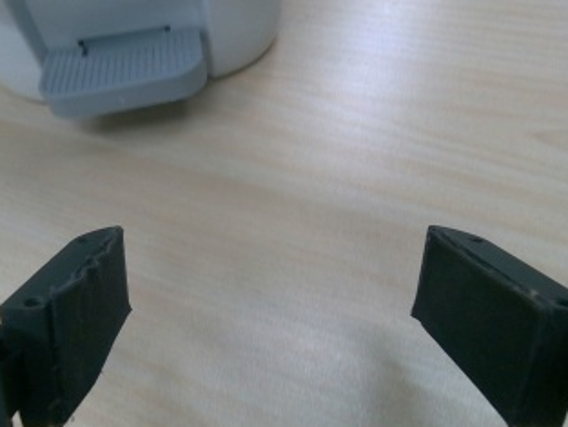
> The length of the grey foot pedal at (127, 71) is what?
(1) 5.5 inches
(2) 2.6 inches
2
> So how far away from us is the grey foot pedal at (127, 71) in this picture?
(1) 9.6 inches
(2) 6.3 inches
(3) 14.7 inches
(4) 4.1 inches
2
